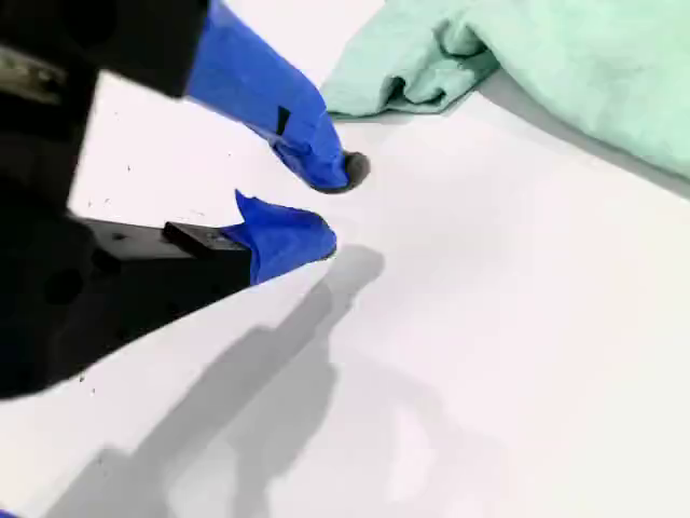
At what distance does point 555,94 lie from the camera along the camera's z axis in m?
0.136

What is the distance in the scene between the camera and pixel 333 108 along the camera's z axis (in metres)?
0.177

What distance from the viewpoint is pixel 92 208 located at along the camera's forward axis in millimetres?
235

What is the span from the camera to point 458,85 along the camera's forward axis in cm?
15.8

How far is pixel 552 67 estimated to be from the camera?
0.139 meters

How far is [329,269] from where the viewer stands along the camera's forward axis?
148 millimetres

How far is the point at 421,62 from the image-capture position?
0.539 ft

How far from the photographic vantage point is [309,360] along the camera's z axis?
5.32 inches

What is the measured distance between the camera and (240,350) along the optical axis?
0.148 meters
